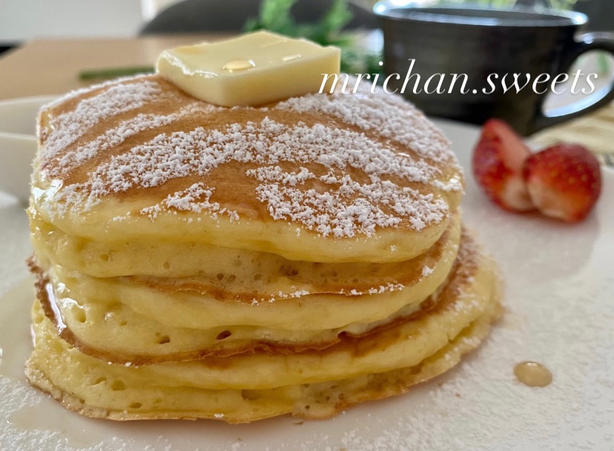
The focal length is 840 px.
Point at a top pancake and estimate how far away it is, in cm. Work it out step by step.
Location: (246, 173)
Edges: (38, 159), (460, 185)
Size in pixels = sqrt((460 - 38)**2 + (185 - 159)**2) = 423 px
Physical size ~ 9.4 cm
Distance = focal length * physical size / size in pixels = 840 * 9.4 / 423 = 18.7 cm
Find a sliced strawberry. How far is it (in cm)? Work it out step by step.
Location: (502, 166)
Edges: (490, 119), (513, 211)
Size in pixels = sqrt((513 - 490)**2 + (211 - 119)**2) = 95 px
Physical size ~ 3.2 cm
Distance = focal length * physical size / size in pixels = 840 * 3.2 / 95 = 28.3 cm
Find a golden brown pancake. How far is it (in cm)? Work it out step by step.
Location: (279, 371)
Edges: (38, 386), (497, 315)
Size in pixels = sqrt((497 - 38)**2 + (386 - 315)**2) = 464 px
Physical size ~ 10.6 cm
Distance = focal length * physical size / size in pixels = 840 * 10.6 / 464 = 19.2 cm
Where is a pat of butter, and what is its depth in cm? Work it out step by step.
Location: (250, 68)
Edges: (158, 71), (339, 65)
Size in pixels = sqrt((339 - 158)**2 + (71 - 65)**2) = 181 px
Physical size ~ 4.5 cm
Distance = focal length * physical size / size in pixels = 840 * 4.5 / 181 = 20.9 cm
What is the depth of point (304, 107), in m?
0.205
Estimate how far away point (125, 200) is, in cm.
17.6
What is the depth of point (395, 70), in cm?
33.3
